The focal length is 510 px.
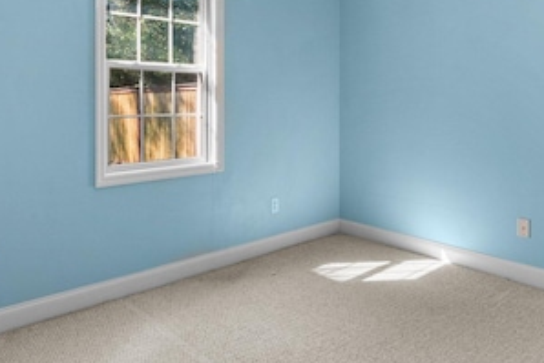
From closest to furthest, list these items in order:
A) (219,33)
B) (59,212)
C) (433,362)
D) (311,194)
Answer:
(433,362) → (59,212) → (219,33) → (311,194)

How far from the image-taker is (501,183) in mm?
3466

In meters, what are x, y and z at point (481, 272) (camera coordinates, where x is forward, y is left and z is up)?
(3.62, -1.46, -0.61)

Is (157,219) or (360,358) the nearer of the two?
(360,358)

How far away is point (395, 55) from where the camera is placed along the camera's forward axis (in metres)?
3.98

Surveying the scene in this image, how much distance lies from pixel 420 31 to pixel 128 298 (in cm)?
277

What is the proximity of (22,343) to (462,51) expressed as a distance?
322 cm

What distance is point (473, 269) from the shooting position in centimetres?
367

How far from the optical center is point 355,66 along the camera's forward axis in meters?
4.31

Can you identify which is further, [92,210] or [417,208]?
[417,208]

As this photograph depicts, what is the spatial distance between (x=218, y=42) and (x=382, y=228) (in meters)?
2.03

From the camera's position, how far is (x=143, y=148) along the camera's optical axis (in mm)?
3440

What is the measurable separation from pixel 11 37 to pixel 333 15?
2.59 meters

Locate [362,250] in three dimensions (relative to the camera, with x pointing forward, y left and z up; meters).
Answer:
(4.14, -0.72, -0.52)

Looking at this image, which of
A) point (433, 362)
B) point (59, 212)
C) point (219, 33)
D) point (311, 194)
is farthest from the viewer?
point (311, 194)

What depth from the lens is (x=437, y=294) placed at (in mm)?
3277

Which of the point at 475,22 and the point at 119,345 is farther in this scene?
the point at 475,22

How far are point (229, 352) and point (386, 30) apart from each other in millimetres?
2723

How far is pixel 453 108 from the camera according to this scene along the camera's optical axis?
3.66 metres

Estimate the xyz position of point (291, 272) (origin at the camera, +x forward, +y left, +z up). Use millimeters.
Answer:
(3694, -144, -603)

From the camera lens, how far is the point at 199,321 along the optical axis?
2971mm

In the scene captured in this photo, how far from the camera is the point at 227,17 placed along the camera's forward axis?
3.61m

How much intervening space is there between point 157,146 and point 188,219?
1.79 ft
